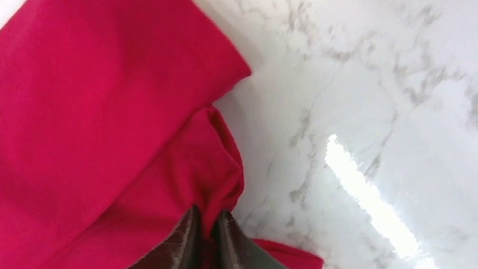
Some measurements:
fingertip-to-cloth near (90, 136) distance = 7 cm
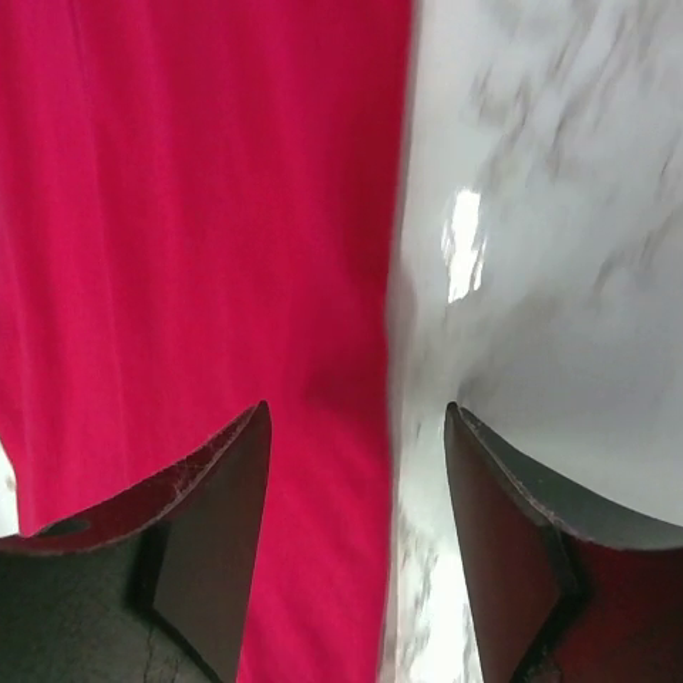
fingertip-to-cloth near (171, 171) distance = 9 cm
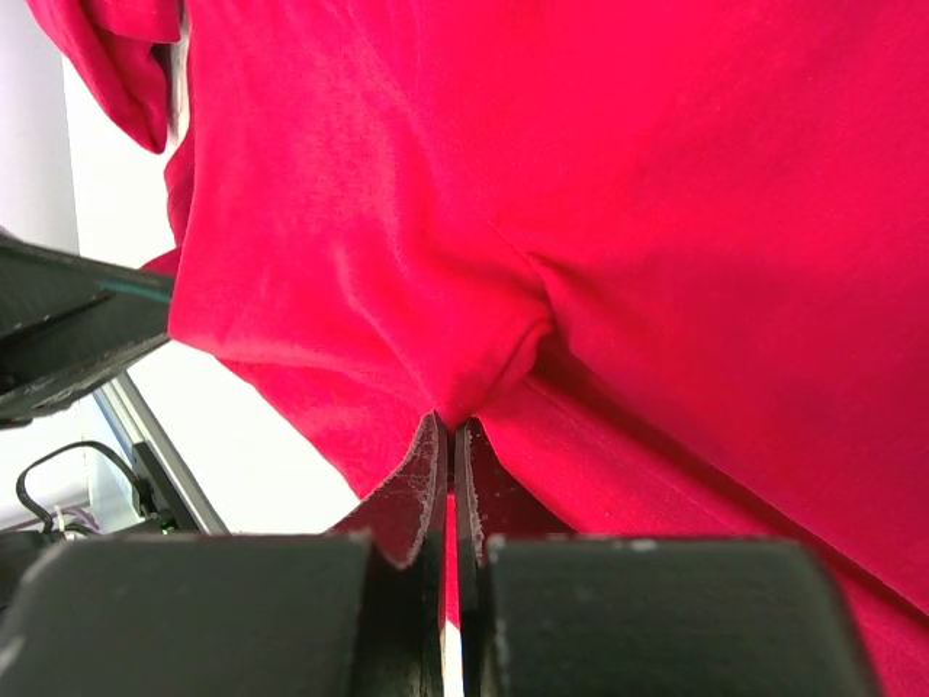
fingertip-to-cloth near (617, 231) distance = 6 cm
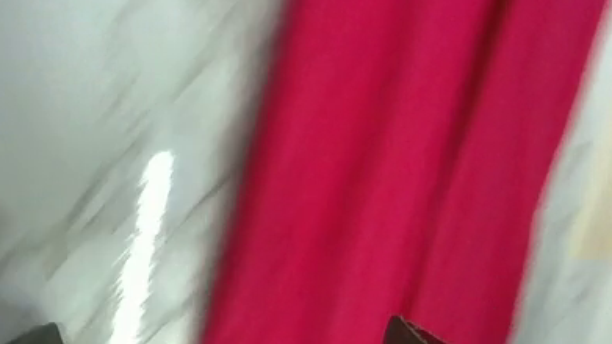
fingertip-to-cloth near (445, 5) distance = 15 cm
